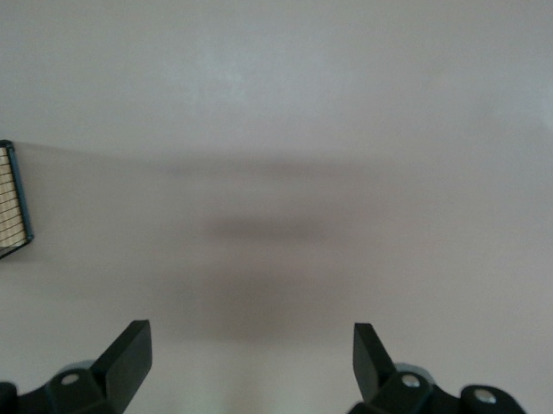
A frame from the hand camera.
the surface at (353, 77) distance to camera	20 in
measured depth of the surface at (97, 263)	22 in
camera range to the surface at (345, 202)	22 in
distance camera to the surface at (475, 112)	21 in
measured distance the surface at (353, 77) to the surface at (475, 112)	8 in
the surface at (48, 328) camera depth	23 in
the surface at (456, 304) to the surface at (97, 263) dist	25 in
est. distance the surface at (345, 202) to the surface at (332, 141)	4 in
